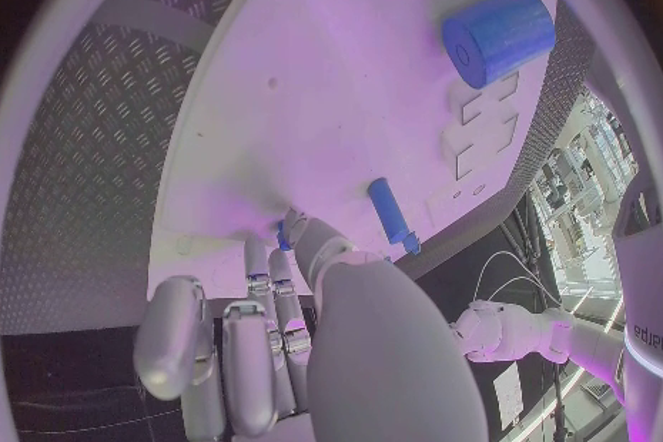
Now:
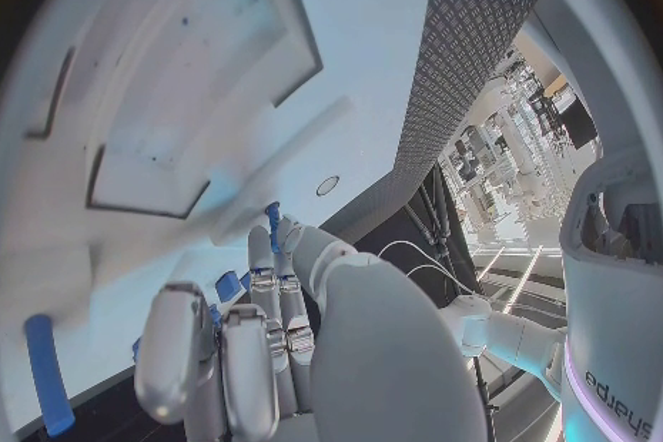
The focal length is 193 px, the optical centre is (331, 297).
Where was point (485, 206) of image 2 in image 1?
[573, 237]
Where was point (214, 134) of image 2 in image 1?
[479, 153]
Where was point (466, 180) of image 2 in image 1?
[555, 208]
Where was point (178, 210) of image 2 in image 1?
[460, 174]
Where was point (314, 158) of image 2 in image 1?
[481, 172]
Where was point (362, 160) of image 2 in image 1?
[494, 178]
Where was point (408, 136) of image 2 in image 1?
[517, 164]
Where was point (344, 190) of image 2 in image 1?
[479, 196]
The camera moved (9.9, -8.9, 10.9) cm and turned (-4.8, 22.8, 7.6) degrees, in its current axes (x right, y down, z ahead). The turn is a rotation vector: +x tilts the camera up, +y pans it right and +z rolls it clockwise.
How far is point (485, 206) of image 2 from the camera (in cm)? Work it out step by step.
Same point in image 1: (573, 237)
Lens distortion: too large to triangulate
Depth ≈ 258.1 cm
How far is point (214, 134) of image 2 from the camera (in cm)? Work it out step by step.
Same point in image 1: (479, 153)
Lens distortion: too large to triangulate
Depth ≈ 4.7 cm
